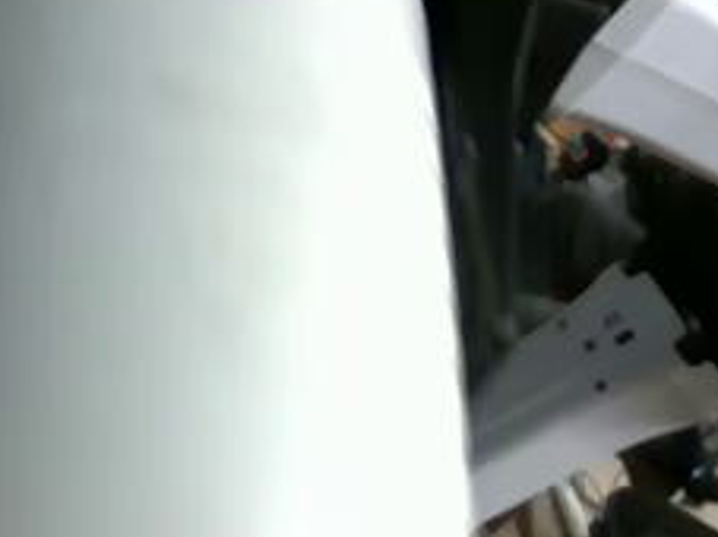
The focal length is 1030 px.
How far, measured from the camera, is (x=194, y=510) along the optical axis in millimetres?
64

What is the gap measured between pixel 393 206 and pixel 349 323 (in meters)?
0.014

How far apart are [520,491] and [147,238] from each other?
41.6 centimetres

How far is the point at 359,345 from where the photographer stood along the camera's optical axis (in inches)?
3.02

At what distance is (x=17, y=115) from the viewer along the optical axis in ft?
0.233

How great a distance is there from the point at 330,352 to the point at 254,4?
0.096 ft

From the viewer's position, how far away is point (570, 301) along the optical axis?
0.462 meters

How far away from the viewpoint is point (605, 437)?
17.75 inches

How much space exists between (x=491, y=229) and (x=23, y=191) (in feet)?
0.244

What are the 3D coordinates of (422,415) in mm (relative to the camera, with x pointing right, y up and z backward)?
(4, -11, -80)

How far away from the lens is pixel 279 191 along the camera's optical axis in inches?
3.01

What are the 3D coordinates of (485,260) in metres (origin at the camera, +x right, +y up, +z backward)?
(0.015, 0.001, -0.131)

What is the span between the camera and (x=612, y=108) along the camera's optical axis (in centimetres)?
32.0

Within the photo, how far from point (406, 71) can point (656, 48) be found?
227 mm

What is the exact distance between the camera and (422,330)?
3.33 inches

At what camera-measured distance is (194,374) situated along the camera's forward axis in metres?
0.067

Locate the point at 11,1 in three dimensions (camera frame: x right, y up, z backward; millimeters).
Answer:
(-27, 21, -75)
